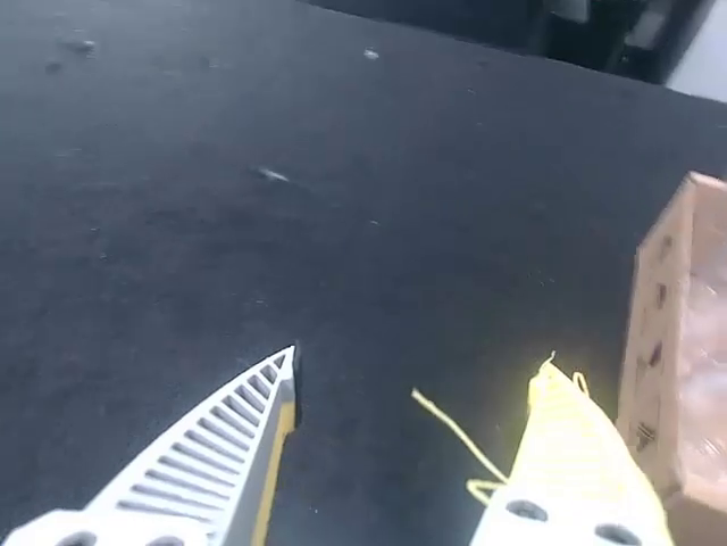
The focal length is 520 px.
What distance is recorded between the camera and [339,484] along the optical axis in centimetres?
18.8

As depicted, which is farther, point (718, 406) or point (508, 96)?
point (508, 96)

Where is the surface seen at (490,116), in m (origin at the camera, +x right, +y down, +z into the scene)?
(0.092, -0.099, 0.342)

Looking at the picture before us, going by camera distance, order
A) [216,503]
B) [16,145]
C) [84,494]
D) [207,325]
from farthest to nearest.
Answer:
[16,145] > [207,325] > [84,494] > [216,503]

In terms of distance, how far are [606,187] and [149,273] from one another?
0.257 m

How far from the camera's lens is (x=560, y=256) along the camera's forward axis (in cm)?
26.8

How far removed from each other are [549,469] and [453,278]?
6.45 inches

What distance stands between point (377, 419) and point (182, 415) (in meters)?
0.075

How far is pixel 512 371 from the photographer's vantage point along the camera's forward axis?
0.732ft

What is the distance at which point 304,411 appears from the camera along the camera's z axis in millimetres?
204

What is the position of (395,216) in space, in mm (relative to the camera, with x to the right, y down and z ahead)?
(24, -27, 276)

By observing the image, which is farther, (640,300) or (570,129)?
(570,129)

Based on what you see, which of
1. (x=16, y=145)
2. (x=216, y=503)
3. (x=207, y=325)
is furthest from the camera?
(x=16, y=145)

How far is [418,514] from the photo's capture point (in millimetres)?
183

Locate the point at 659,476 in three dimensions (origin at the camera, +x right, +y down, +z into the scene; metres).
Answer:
(0.093, 0.063, 0.157)

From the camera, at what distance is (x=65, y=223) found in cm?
25.4

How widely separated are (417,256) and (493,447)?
0.320ft

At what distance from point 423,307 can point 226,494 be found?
0.165m

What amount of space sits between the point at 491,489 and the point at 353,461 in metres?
0.051

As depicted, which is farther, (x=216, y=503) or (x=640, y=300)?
(x=640, y=300)

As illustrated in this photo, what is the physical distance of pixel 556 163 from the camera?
31.6cm

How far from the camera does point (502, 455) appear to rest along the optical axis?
19.9cm

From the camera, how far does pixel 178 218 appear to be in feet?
0.859
